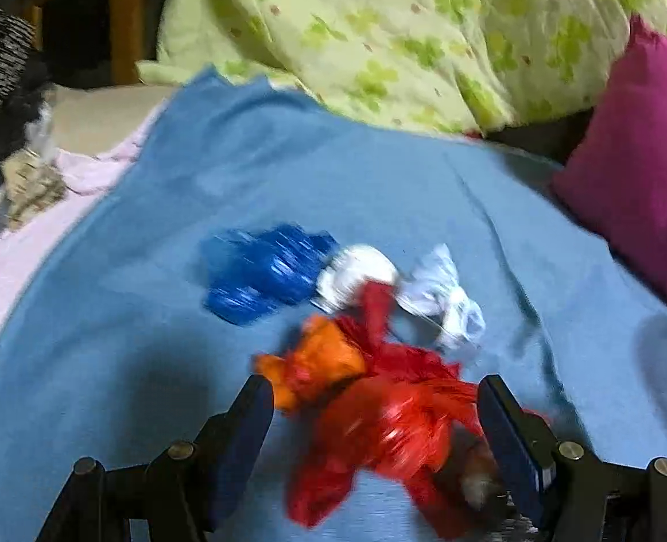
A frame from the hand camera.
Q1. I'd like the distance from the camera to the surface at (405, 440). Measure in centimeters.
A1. 16.5

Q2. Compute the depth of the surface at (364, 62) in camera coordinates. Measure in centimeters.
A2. 68.9

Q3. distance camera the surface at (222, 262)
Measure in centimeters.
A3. 24.0

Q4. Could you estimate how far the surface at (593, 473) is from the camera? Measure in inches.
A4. 2.1

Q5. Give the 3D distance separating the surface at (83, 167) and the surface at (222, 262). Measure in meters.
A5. 0.443

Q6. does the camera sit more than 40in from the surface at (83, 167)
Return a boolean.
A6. False

